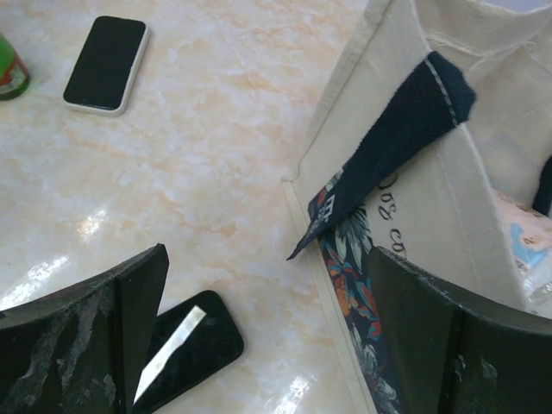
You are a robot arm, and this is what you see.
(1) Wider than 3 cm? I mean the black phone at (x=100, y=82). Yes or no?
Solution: Yes.
